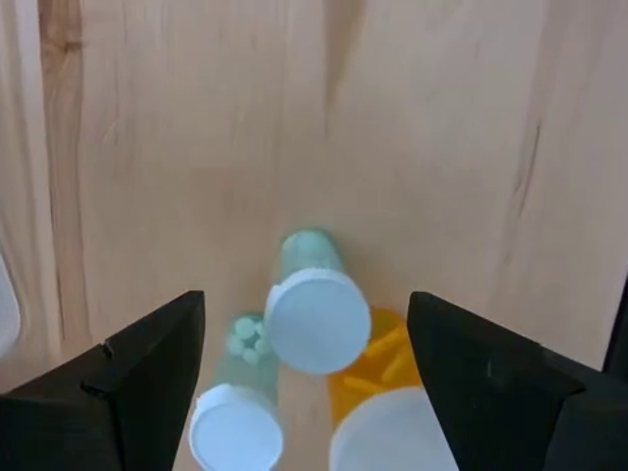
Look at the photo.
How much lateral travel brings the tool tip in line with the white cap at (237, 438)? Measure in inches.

Roughly 0.8 in to the left.

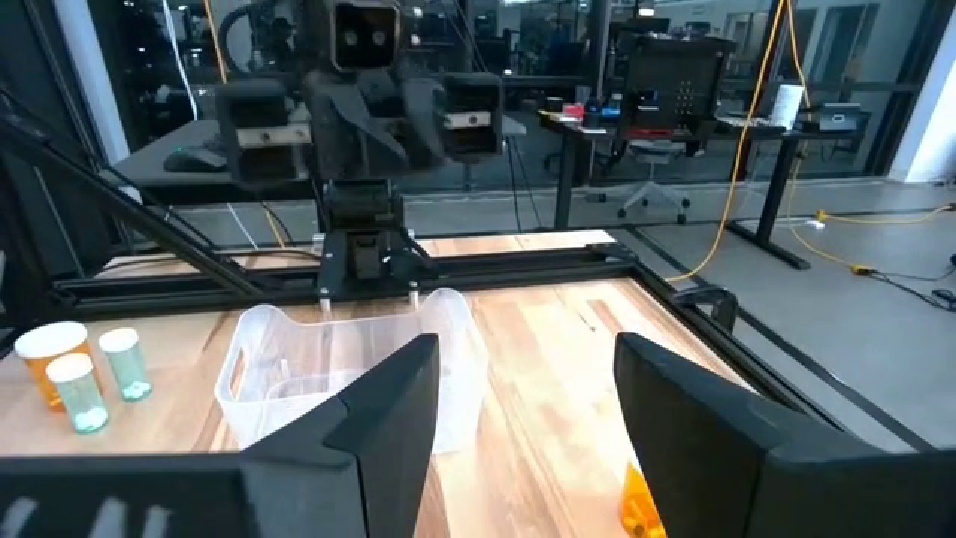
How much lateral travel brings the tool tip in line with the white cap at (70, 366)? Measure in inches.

Roughly 13.3 in to the left.

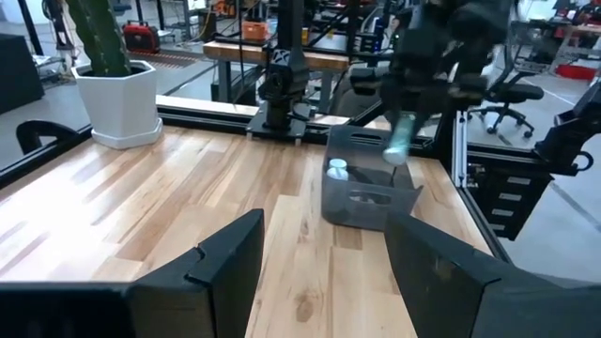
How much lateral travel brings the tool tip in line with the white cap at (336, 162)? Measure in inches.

Roughly 1.6 in to the right.

